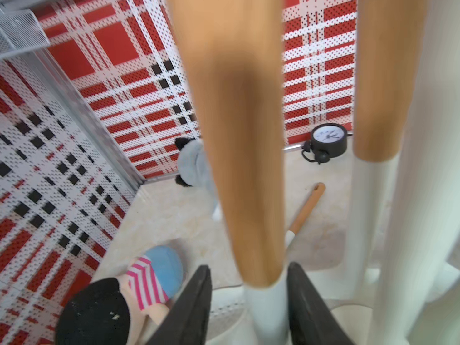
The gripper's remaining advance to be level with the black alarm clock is 38.9 cm.
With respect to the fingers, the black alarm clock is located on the right.
